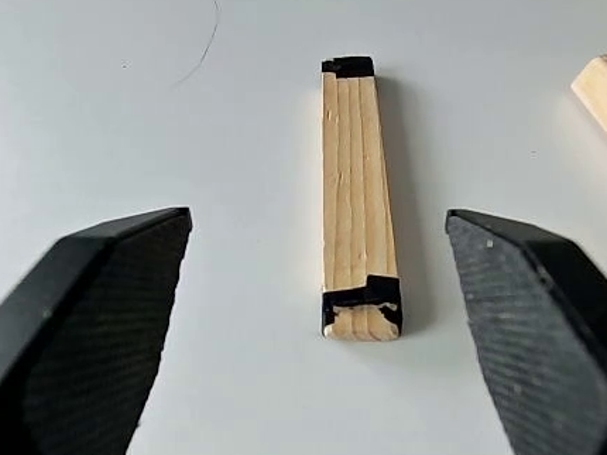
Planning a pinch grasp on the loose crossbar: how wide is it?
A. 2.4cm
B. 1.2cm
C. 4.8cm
A.
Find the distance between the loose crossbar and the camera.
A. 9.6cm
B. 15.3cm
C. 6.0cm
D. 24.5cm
B.
